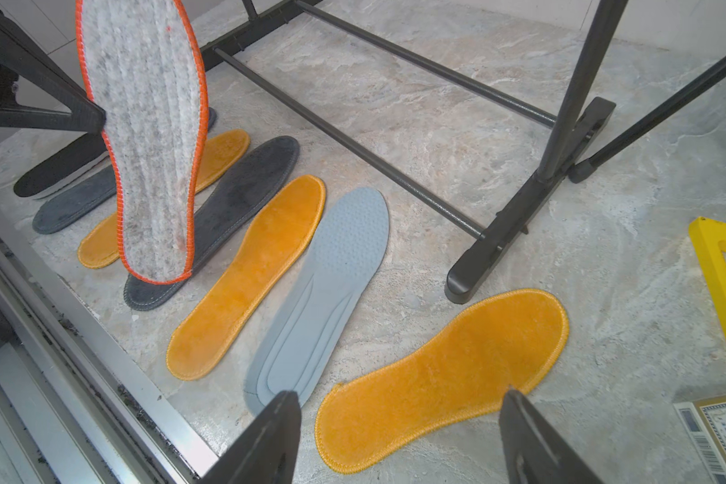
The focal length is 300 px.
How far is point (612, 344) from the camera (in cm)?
26.4
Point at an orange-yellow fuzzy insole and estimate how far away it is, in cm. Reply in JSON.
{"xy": [497, 348], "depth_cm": 26.8}
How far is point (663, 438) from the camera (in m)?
0.230
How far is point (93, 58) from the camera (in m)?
0.218
